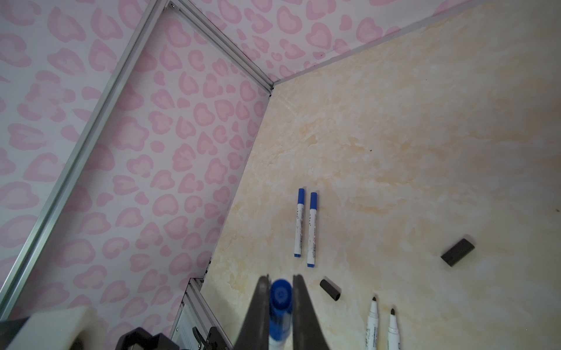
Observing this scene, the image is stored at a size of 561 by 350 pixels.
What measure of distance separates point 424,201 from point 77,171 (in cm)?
70.1

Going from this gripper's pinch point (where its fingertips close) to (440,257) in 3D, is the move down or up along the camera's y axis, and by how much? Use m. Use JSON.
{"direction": "down", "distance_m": 0.047}

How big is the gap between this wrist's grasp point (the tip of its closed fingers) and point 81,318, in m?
0.09

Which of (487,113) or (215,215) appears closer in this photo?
(487,113)

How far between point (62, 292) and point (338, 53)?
909 mm

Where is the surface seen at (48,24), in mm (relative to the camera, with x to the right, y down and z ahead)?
(-507, -312, 433)

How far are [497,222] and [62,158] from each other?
0.81 metres

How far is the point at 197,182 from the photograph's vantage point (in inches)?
26.34

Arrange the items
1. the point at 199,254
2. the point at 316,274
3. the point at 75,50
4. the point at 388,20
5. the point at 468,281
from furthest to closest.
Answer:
1. the point at 199,254
2. the point at 75,50
3. the point at 388,20
4. the point at 316,274
5. the point at 468,281

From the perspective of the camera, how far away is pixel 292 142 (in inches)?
21.35

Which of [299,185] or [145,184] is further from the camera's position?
[145,184]

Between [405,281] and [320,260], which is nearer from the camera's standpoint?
[405,281]

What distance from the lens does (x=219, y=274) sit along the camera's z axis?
574 millimetres

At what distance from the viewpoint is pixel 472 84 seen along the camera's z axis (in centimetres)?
29.1

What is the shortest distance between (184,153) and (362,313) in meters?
0.61

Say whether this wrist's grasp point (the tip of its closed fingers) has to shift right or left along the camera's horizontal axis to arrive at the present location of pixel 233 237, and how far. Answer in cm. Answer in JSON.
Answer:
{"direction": "left", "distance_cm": 13.5}

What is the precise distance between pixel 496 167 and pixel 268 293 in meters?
0.32

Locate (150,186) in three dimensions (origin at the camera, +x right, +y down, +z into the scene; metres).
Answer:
(-0.382, 0.029, 0.586)

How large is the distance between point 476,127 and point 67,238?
848 millimetres

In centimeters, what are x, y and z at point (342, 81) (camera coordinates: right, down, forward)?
(15.8, -21.8, 48.5)

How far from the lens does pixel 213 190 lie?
27.82 inches

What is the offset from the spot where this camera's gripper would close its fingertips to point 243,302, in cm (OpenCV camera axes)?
(-8.3, 23.2, 37.3)

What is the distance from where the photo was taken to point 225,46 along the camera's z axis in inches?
25.72

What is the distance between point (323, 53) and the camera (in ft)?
1.87

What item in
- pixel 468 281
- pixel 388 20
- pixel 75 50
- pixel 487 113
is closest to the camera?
pixel 468 281

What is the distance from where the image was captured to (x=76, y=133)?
477mm

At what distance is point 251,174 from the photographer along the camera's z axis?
633 mm
